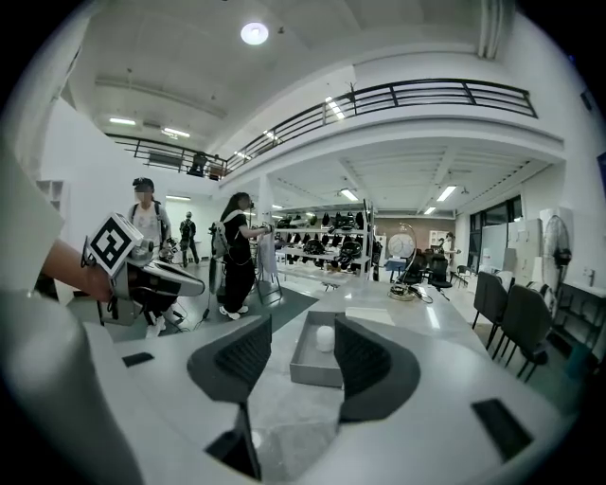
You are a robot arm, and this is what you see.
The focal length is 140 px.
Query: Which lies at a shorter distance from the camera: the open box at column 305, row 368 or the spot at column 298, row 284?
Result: the open box at column 305, row 368
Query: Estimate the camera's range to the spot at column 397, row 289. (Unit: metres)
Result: 0.71 m
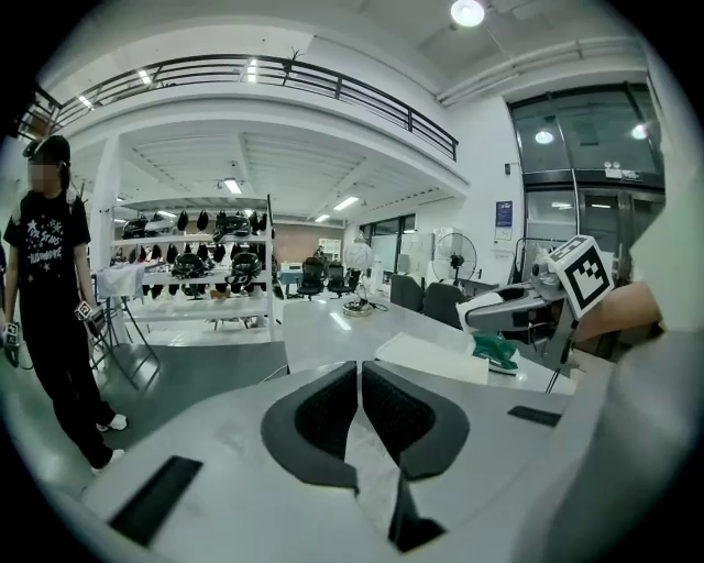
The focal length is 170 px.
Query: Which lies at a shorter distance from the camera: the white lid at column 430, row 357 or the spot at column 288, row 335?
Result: the white lid at column 430, row 357
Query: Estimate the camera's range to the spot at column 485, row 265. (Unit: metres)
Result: 2.48 m
